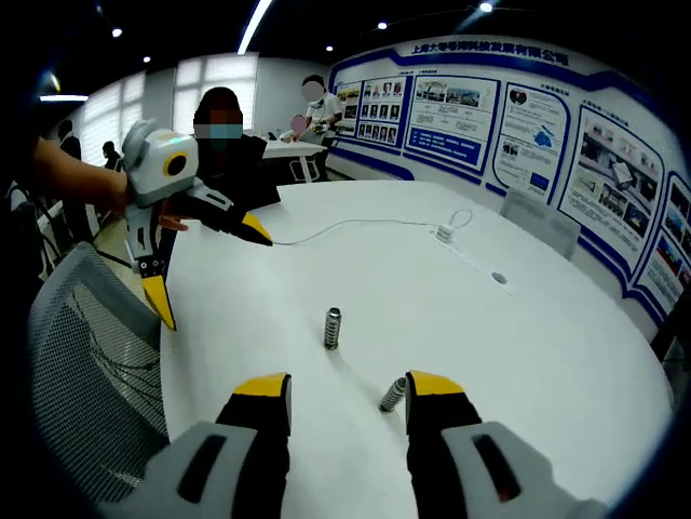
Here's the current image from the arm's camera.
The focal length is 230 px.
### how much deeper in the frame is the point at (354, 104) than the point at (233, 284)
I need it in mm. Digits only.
2869

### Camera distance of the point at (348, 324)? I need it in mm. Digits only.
284

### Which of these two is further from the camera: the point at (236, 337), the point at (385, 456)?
point at (236, 337)

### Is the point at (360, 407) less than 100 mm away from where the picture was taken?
Nope

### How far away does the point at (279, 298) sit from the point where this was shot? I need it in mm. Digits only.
307

